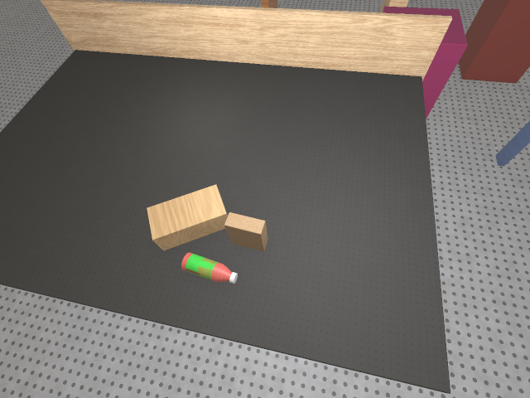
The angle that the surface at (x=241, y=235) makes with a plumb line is 0 deg.
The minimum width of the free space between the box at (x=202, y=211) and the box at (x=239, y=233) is 2.6 cm.
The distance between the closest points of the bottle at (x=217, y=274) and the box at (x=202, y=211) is 5.1 cm.
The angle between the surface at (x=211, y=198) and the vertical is 90 deg.
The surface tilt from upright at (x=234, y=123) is 90 deg.
